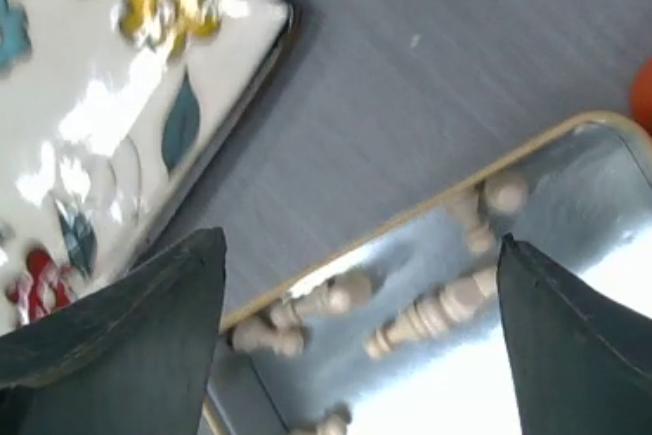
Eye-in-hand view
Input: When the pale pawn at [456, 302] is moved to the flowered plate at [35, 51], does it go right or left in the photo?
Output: Left.
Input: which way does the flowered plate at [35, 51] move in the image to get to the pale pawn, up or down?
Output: Down.
